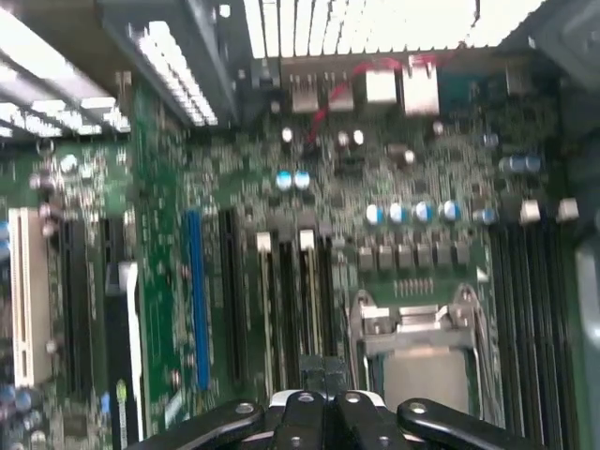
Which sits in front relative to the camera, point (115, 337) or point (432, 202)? Point (115, 337).
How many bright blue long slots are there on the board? One
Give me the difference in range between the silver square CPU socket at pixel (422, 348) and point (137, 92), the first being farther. Around 0.060 m.
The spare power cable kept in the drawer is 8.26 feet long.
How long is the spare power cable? The spare power cable is 8.26 feet long.
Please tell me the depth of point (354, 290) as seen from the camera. Around 0.198 m.
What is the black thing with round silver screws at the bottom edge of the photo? A robot gripper
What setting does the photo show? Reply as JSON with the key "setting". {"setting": "inside of an open computer case"}
